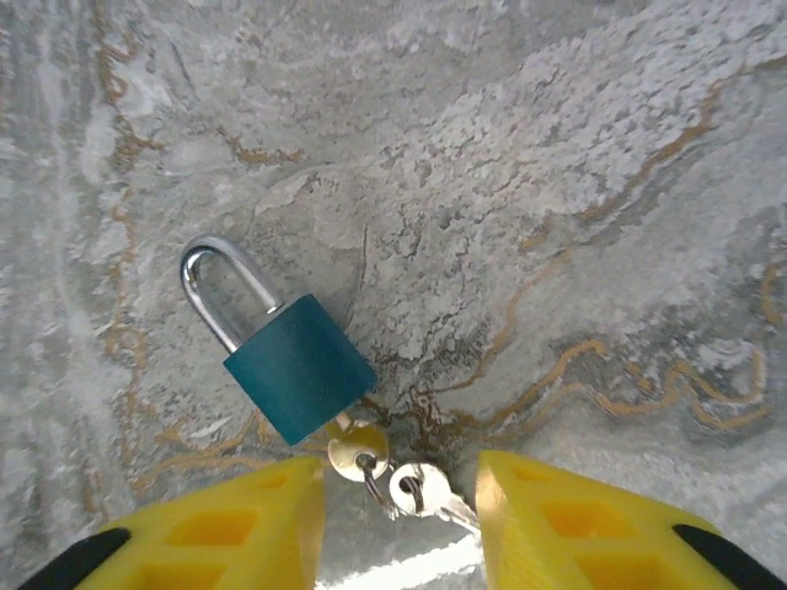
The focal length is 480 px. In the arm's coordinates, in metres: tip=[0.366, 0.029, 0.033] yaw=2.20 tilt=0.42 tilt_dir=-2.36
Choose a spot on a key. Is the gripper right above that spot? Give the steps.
Key: at (419, 488)
Spot straight below the gripper: (405, 445)
Offset right in the image ≈ 0.003 m
Offset up in the image ≈ -0.008 m
Image right, in the arm's axes = (cos(yaw), sin(yaw)) = (cos(2.20), sin(2.20)) = (-0.589, 0.808)
Image up, in the arm's axes = (-sin(yaw), cos(yaw)) = (-0.808, -0.589)
Move = offset right · image right + offset up · image up = 0.003 · (-0.589, 0.808) + (-0.008) · (-0.808, -0.589) = (0.005, 0.007) m
Target = tip + move = (0.366, 0.029) + (0.005, 0.007) = (0.371, 0.036) m
Distance to move = √(0.005² + 0.007²) = 0.009 m
Lined up (within 0.02 m)? 0.009 < 0.02, so yes
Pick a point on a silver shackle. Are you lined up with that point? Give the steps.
Silver shackle: at (205, 245)
Spot straight below the gripper: (405, 445)
Offset right in the image ≈ -0.045 m
Offset up in the image ≈ 0.048 m
Image right, in the arm's axes = (cos(yaw), sin(yaw)) = (cos(2.20), sin(2.20)) = (-0.589, 0.808)
Image up, in the arm's axes = (-sin(yaw), cos(yaw)) = (-0.808, -0.589)
Move = offset right · image right + offset up · image up = -0.045 · (-0.589, 0.808) + 0.048 · (-0.808, -0.589) = (-0.012, -0.065) m
Target = tip + move = (0.366, 0.029) + (-0.012, -0.065) = (0.354, -0.036) m
Distance to move = √((-0.012)² + (-0.065)²) = 0.066 m
Lined up (within 0.02 m)? 0.066 ≥ 0.02, so no
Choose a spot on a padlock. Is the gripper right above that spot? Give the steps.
Padlock: at (299, 368)
Spot straight below the gripper: (405, 445)
Offset right in the image ≈ -0.021 m
Offset up in the image ≈ 0.021 m
Image right, in the arm's axes = (cos(yaw), sin(yaw)) = (cos(2.20), sin(2.20)) = (-0.589, 0.808)
Image up, in the arm's axes = (-sin(yaw), cos(yaw)) = (-0.808, -0.589)
Move = offset right · image right + offset up · image up = -0.021 · (-0.589, 0.808) + 0.021 · (-0.808, -0.589) = (-0.005, -0.029) m
Target = tip + move = (0.366, 0.029) + (-0.005, -0.029) = (0.361, 0.000) m
Distance to move = √((-0.005)² + (-0.029)²) = 0.029 m
Lined up (within 0.02 m)? 0.029 ≥ 0.02, so no
